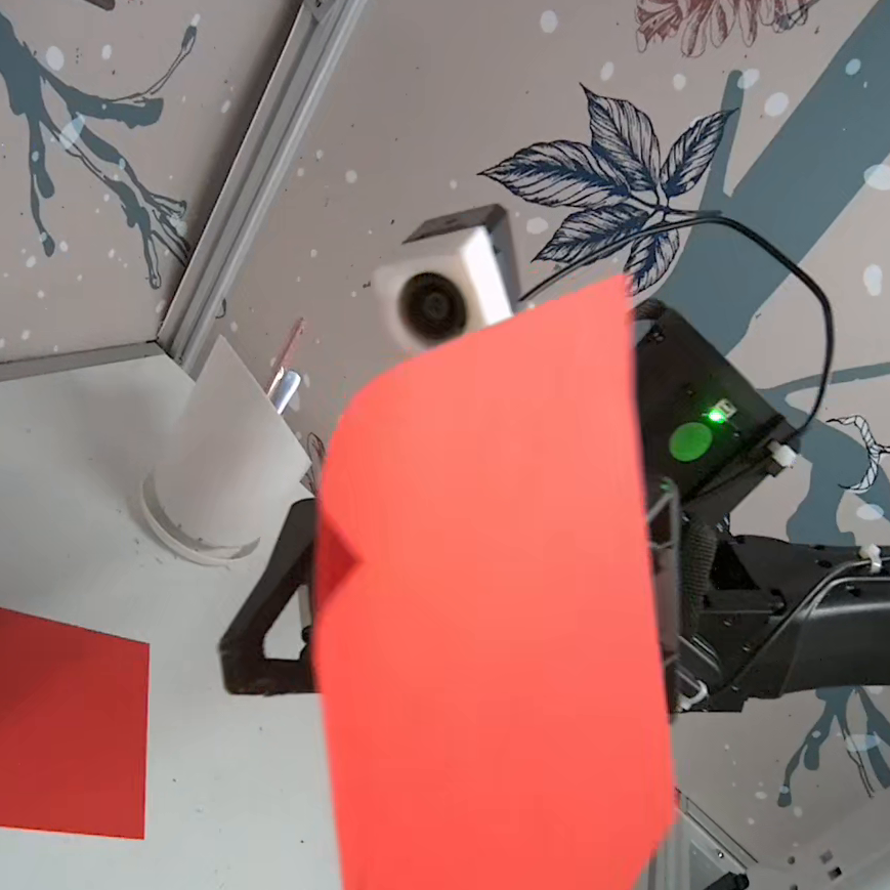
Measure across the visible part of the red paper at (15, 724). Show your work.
True span ≈ 13.9 cm
Endpoints: (5, 826), (26, 615)
Apparent span = √((26 − 5)² + (826 − 615)²) = 212 px
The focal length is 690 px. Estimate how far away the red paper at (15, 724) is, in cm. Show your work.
Depth = focal length × true span ÷ apparent span = 690 × 13.9 ÷ 212 = 45.2 cm
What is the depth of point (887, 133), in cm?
57.1
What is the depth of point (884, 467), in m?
0.641
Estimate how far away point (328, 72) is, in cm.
73.1
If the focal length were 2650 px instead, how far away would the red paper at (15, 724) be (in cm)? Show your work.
Depth = focal length × true span ÷ apparent span = 2650 × 13.9 ÷ 212 = 173.8 cm
